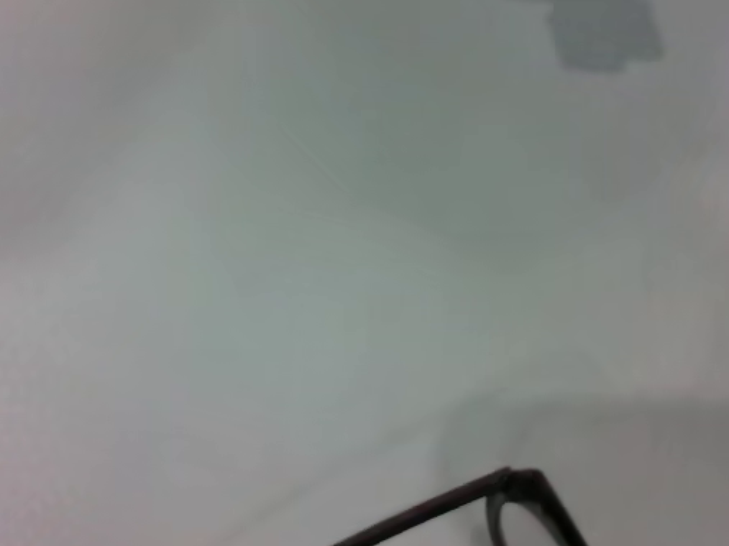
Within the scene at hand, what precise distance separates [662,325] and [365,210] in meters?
0.081

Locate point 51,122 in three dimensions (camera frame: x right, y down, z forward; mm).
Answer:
(-68, -33, 192)

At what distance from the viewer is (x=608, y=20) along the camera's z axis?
0.230m

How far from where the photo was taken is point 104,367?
18.6 cm

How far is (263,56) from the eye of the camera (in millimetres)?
205

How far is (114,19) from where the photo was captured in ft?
0.652

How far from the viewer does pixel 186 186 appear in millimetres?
196

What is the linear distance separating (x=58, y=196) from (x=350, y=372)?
2.94 inches

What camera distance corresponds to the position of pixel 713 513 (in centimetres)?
21.5

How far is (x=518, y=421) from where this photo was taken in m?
0.206

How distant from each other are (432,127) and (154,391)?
9.1cm

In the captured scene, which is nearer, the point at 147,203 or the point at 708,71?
the point at 147,203

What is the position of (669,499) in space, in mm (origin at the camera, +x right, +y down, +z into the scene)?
(74, 55, 213)

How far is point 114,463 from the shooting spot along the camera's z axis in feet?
0.602

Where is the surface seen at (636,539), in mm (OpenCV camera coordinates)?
(65, 64, 209)

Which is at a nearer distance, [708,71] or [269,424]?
[269,424]

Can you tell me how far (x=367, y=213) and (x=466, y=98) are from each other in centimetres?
4.0

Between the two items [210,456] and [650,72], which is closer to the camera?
[210,456]

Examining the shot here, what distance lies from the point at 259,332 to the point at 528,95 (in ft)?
0.299

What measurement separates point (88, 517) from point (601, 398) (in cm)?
12.1

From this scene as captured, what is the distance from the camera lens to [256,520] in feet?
0.618
